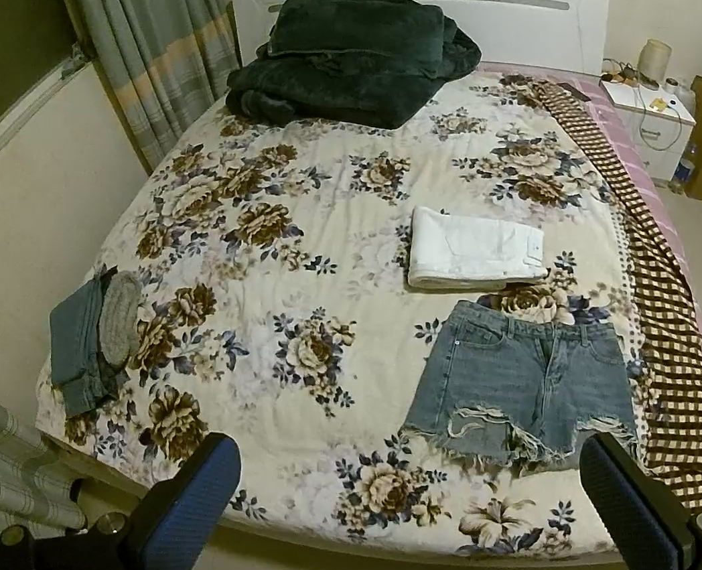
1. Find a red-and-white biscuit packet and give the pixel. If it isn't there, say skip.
skip
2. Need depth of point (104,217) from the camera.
Approximately 1.63 metres
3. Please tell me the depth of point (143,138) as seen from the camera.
Approximately 1.69 metres
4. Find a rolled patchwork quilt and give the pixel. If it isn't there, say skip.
skip
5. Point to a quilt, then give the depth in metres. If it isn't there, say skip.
(286,236), 1.20 metres
